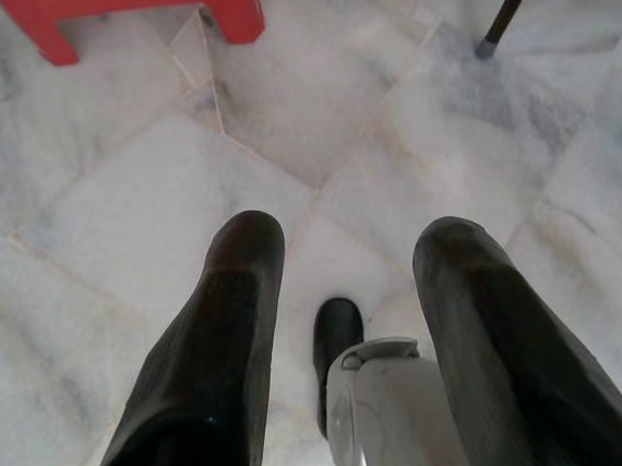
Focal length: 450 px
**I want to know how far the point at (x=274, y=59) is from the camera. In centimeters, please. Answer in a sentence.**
In this image, the depth of the point at (x=274, y=59) is roughly 67.7 cm.

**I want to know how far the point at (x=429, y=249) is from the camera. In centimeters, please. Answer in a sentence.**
In this image, the depth of the point at (x=429, y=249) is roughly 9.7 cm.

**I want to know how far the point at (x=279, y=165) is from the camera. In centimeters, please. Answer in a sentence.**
In this image, the depth of the point at (x=279, y=165) is roughly 66.2 cm.

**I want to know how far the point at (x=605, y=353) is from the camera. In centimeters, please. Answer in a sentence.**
In this image, the depth of the point at (x=605, y=353) is roughly 63.3 cm.

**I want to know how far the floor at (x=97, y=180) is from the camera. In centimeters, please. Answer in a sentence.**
In this image, the depth of the floor at (x=97, y=180) is roughly 66.2 cm.

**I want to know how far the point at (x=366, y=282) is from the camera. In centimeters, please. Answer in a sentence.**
In this image, the depth of the point at (x=366, y=282) is roughly 64.4 cm.

